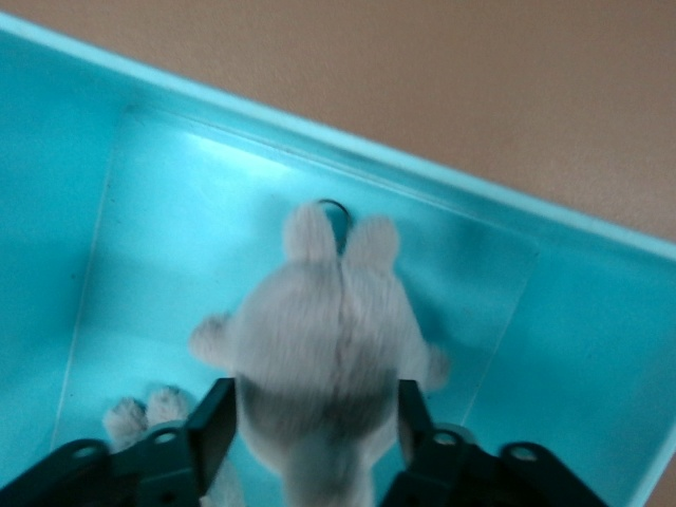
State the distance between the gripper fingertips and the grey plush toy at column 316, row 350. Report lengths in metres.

0.035 metres

